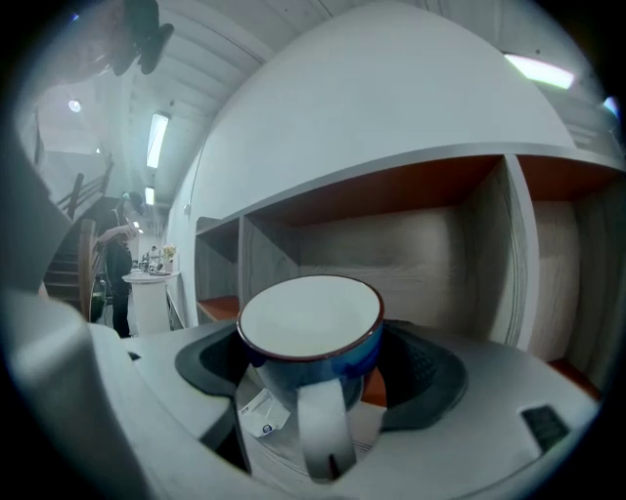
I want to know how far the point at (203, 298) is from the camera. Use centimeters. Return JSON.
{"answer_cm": 39.1}
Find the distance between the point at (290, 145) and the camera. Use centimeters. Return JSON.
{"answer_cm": 37.7}
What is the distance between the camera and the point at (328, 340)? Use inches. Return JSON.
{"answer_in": 2.7}
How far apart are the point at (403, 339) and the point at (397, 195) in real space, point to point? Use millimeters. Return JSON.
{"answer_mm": 157}
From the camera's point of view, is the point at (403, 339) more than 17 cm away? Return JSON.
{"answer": false}
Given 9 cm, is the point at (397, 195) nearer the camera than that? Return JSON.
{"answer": false}
